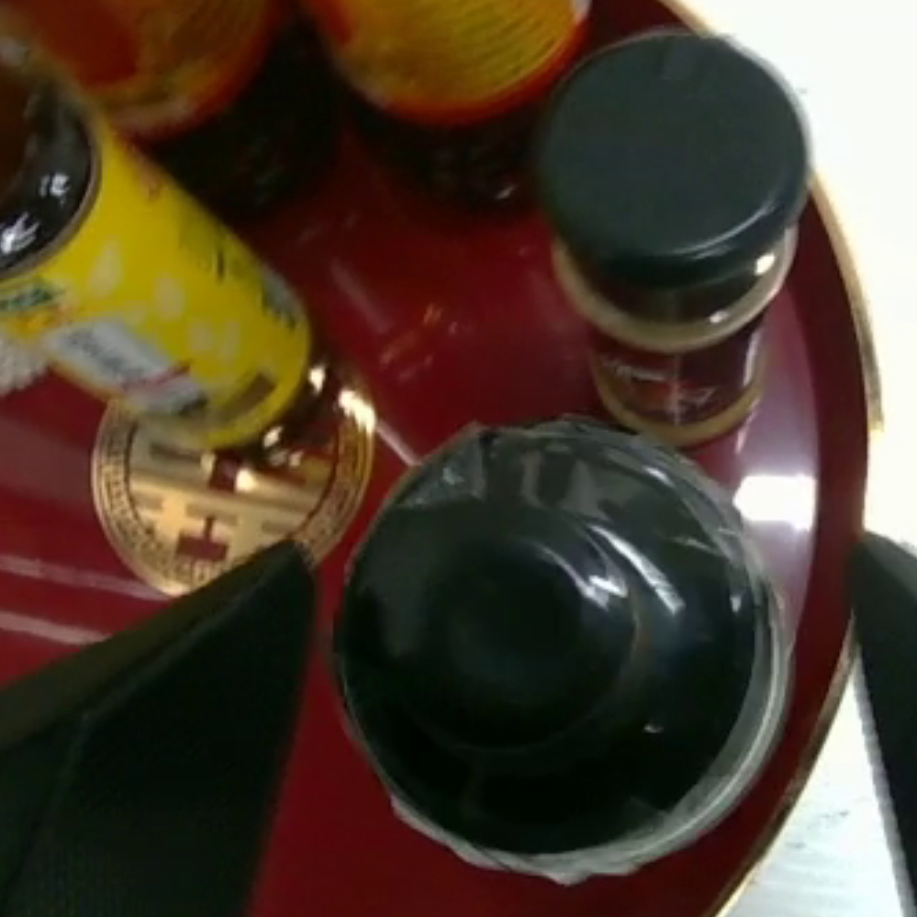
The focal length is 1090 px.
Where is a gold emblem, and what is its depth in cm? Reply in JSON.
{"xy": [227, 488], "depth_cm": 25.9}
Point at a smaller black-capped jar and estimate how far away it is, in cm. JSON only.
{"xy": [670, 218], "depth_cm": 15.2}
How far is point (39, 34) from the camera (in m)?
0.199
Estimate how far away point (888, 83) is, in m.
0.275
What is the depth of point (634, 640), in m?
0.112
